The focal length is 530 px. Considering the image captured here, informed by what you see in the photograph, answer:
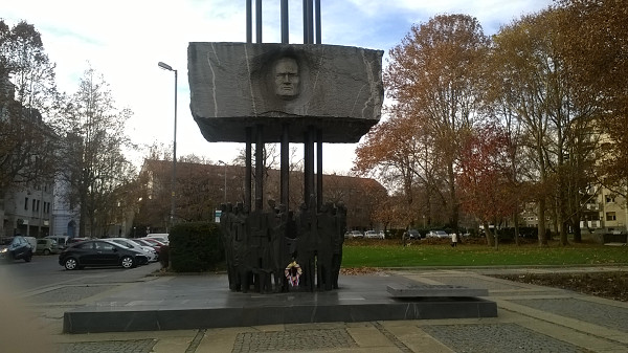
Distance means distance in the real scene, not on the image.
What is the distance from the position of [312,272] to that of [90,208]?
4421cm

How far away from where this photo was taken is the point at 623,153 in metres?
20.5

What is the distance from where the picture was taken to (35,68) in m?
39.2

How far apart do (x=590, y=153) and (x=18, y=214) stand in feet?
205

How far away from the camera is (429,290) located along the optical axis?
974cm

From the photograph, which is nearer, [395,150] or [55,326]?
[55,326]

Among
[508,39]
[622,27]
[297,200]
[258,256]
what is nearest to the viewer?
[258,256]

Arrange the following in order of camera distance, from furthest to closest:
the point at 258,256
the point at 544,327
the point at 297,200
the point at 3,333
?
the point at 297,200 > the point at 258,256 > the point at 544,327 > the point at 3,333

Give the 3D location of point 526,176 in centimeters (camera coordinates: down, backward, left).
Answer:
(0, -4756, -1910)

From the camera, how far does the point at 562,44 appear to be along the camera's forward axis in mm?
23047

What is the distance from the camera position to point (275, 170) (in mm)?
61156

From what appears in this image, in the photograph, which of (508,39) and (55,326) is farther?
(508,39)

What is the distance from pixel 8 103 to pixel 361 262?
26.3 m

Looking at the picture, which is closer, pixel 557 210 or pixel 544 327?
pixel 544 327

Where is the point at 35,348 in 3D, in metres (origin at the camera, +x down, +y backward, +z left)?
(0.74, -2.30, 1.21)

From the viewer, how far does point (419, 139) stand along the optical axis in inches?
1799

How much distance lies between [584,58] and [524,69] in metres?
24.0

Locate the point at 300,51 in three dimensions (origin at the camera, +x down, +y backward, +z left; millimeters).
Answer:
(-2794, -11898, 293)

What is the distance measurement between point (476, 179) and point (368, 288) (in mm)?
28393

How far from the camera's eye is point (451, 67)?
142 ft

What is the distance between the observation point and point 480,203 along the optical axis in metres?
37.5

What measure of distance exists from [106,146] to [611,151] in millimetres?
40150

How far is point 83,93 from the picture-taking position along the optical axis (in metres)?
46.8
